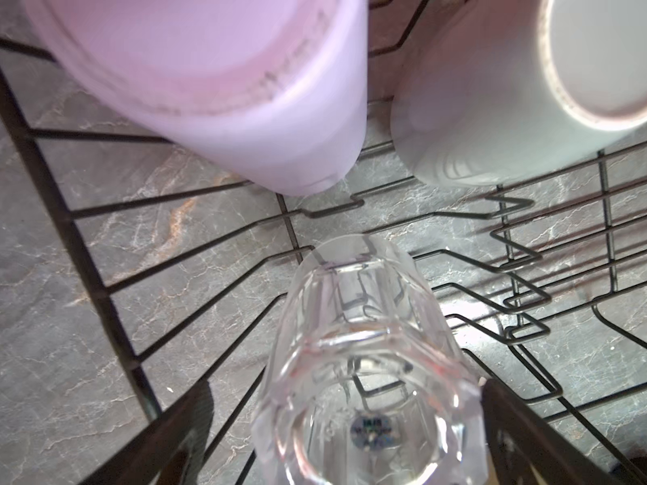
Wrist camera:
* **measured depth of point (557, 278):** 21.7 cm
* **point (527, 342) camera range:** 22.7 cm
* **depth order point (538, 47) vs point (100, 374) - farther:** Point (100, 374)
